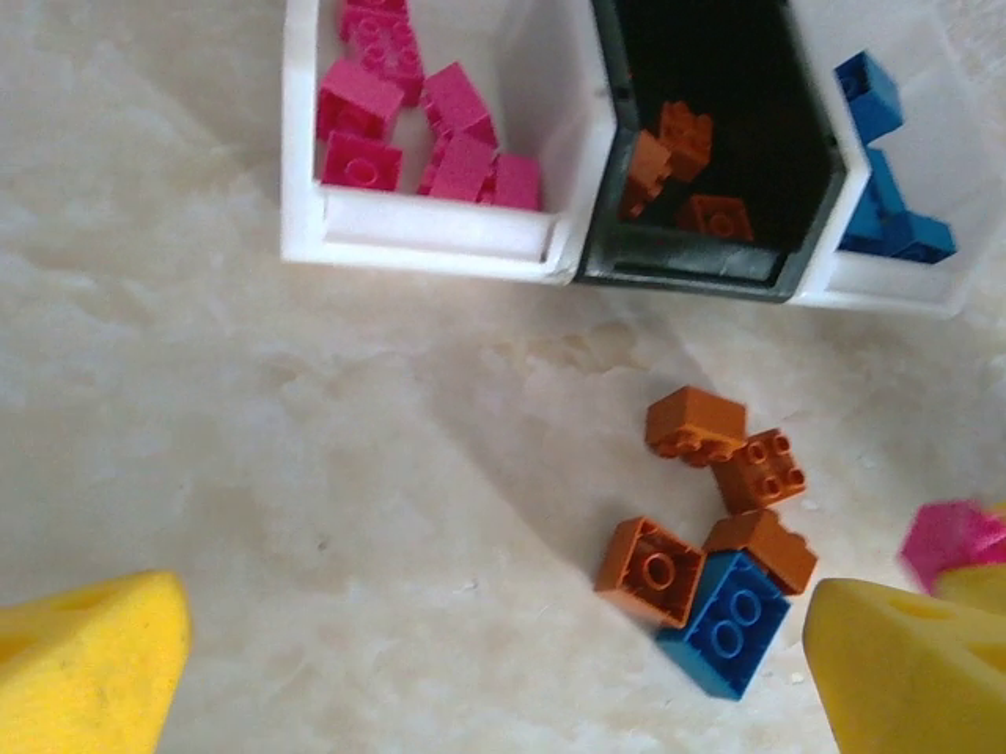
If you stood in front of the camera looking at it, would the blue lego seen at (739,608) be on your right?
no
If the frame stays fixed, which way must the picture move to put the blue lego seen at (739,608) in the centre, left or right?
left
